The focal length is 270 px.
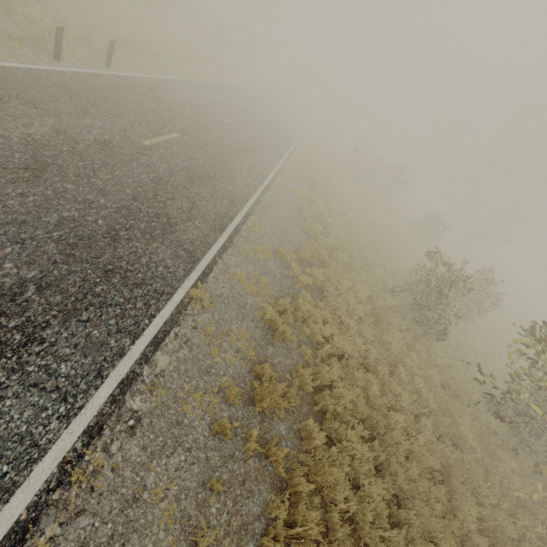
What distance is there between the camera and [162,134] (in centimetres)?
954

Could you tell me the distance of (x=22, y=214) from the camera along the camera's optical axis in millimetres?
4688

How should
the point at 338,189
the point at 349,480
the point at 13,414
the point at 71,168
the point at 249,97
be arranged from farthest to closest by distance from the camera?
the point at 249,97
the point at 338,189
the point at 71,168
the point at 349,480
the point at 13,414

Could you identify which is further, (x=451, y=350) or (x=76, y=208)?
(x=451, y=350)

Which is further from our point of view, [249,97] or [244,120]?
[249,97]

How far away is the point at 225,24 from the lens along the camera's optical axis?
26.7m

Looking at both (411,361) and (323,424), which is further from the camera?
(411,361)

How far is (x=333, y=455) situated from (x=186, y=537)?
9.14ft

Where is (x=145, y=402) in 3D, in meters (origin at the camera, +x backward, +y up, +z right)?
(-4.18, -1.96, -1.95)

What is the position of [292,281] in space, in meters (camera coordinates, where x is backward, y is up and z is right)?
(-8.77, -0.26, 0.62)

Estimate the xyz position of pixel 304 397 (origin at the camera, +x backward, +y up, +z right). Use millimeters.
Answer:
(-6074, -2743, 693)

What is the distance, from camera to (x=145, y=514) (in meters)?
3.38

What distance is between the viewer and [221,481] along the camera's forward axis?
3926mm

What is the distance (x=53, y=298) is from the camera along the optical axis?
415 cm

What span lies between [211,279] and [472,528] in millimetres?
8087

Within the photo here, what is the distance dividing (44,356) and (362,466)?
19.9 ft

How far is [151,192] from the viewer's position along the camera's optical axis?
23.4ft

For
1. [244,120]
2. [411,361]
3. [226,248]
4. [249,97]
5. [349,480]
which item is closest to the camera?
[349,480]

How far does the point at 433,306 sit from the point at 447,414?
3.95 metres

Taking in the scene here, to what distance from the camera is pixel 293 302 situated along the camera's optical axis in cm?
807

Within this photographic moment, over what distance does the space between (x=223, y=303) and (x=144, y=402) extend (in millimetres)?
2705

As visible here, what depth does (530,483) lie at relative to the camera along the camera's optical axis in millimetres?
8422
